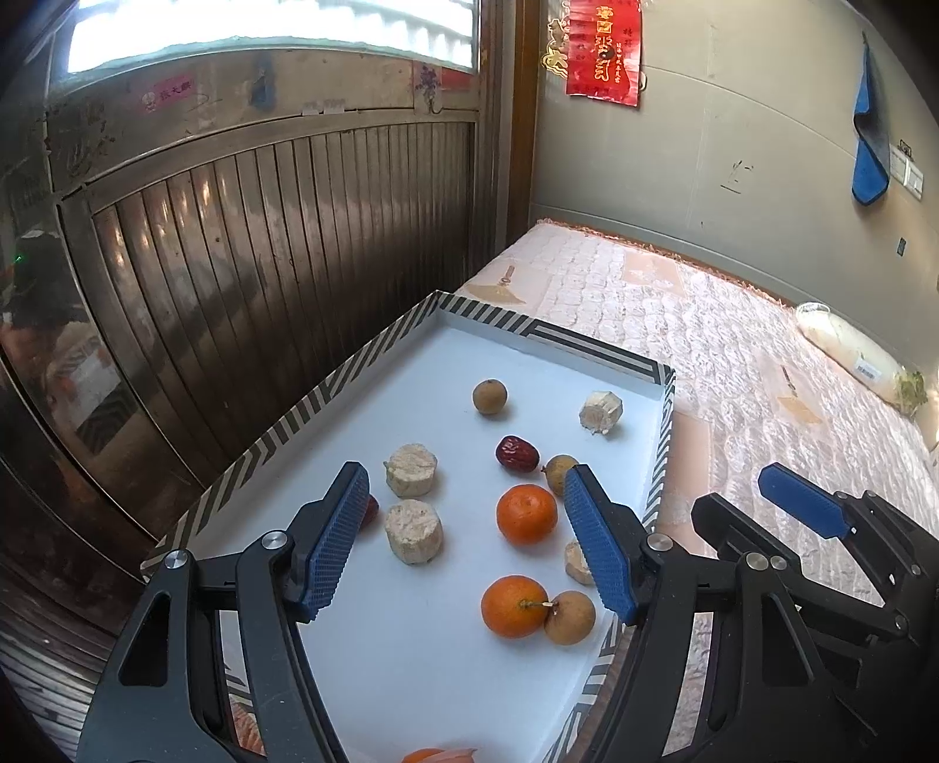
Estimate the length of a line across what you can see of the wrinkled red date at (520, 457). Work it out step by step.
Actual size ≈ 2.9 cm
Opposite edges: (497, 446), (537, 466)
Size in pixels = √((537 - 497)² + (466 - 446)²) = 45 px
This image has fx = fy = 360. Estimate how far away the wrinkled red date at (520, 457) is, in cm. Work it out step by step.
Distance = focal length × actual size / size in pixels = 360 × 2.9 / 45 = 23.2 cm
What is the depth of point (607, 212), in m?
0.723
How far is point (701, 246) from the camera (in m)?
0.660
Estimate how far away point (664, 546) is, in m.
0.070
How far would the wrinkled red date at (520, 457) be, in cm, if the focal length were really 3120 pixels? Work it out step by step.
Distance = focal length × actual size / size in pixels = 3120 × 2.9 / 45 = 201.1 cm
